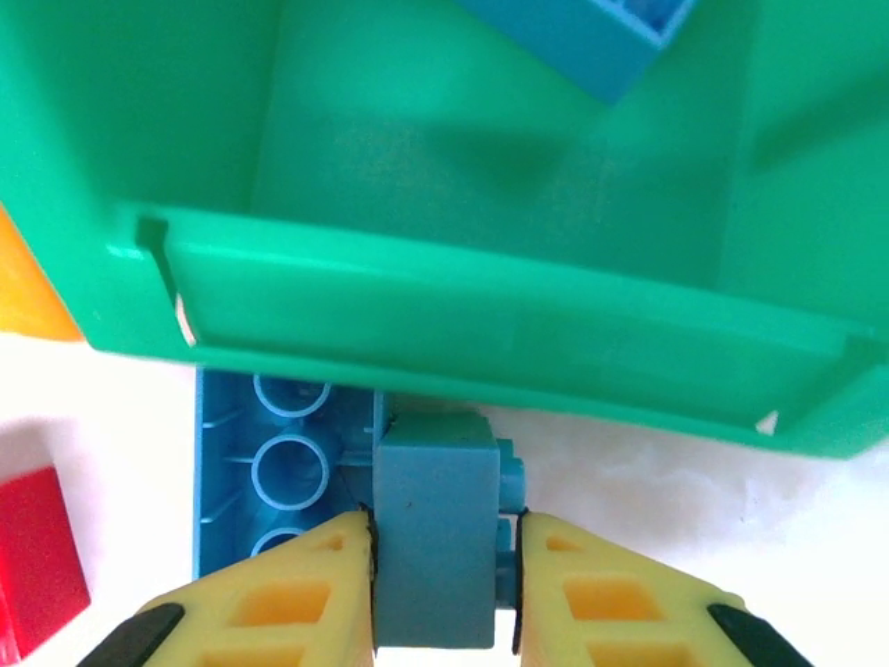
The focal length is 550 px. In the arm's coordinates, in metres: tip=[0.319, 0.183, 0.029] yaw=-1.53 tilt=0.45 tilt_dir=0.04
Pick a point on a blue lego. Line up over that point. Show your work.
Blue lego: pixel (600, 42)
Spot straight below the gripper: (448, 545)
Gap right in the image ~ 0.028 m
Gap up in the image ~ 0.087 m
Image right, in the arm's axes = (cos(yaw), sin(yaw)) = (cos(-1.53), sin(-1.53)) = (0.041, -0.999)
Image up, in the arm's axes = (-sin(yaw), cos(yaw)) = (0.999, 0.041)
Move = gap right * image right + gap up * image up = 0.028 * (0.041, -0.999) + 0.087 * (0.999, 0.041) = (0.088, -0.024) m
Target = tip + move = (0.319, 0.183) + (0.088, -0.024) = (0.407, 0.159) m
Distance to move = sqrt(0.088**2 + (-0.024)**2) = 0.091 m
Lined up before the move (within 0.02 m)? 0.091 >= 0.02, so no
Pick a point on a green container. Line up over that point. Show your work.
Green container: pixel (368, 198)
Spot straight below the gripper: (448, 545)
Gap right in the image ~ -0.015 m
Gap up in the image ~ 0.064 m
Image right, in the arm's axes = (cos(yaw), sin(yaw)) = (cos(-1.53), sin(-1.53)) = (0.041, -0.999)
Image up, in the arm's axes = (-sin(yaw), cos(yaw)) = (0.999, 0.041)
Move = gap right * image right + gap up * image up = -0.015 * (0.041, -0.999) + 0.064 * (0.999, 0.041) = (0.063, 0.018) m
Target = tip + move = (0.319, 0.183) + (0.063, 0.018) = (0.382, 0.201) m
Distance to move = sqrt(0.063**2 + 0.018**2) = 0.066 m
Lined up before the move (within 0.02 m)? 0.066 >= 0.02, so no
